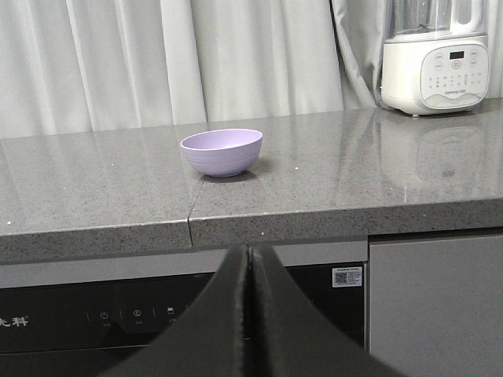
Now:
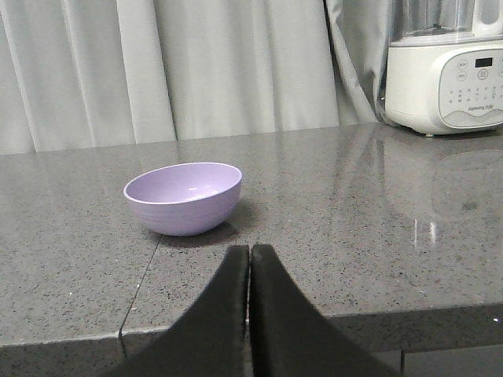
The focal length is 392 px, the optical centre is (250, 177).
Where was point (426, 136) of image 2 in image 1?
[412, 116]
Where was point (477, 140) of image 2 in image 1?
[452, 119]
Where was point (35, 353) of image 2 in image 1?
[136, 231]
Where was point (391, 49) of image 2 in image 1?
[385, 45]
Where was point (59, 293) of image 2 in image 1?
[143, 204]
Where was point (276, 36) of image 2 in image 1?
[290, 35]
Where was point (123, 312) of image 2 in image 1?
[188, 211]
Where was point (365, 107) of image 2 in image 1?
[365, 94]
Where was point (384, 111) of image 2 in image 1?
[380, 97]
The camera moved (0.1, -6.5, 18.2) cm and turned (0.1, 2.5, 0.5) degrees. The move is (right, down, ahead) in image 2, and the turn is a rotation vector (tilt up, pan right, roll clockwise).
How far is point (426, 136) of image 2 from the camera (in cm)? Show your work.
In image 1: (412, 116)
Lens distortion: small
With the camera's turn undone = (412, 116) rotated by (-0.1, -2.5, -0.5) degrees = (392, 116)
Disparity in x = 392 - 426 = -34 px
Pixels from centre = 392 - 250 = 142 px
Depth = (focal length * move right - pixels from centre * move ahead) / disparity = (392 * 0.1 - 142 * 18.2) / (-34) = (39.2 - 2584.4) / (-34) = -2545.2 / (-34) = 74.9 cm
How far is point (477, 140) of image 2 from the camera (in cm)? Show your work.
In image 1: (452, 119)
Lens distortion: small
With the camera's turn undone = (452, 119) rotated by (-0.1, -2.5, -0.5) degrees = (430, 119)
Disparity in x = 430 - 477 = -47 px
Pixels from centre = 430 - 250 = 180 px
Depth = (focal length * move right - pixels from centre * move ahead) / disparity = (392 * 0.1 - 180 * 18.2) / (-47) = (39.2 - 3276) / (-47) = -3236.8 / (-47) = 68.9 cm
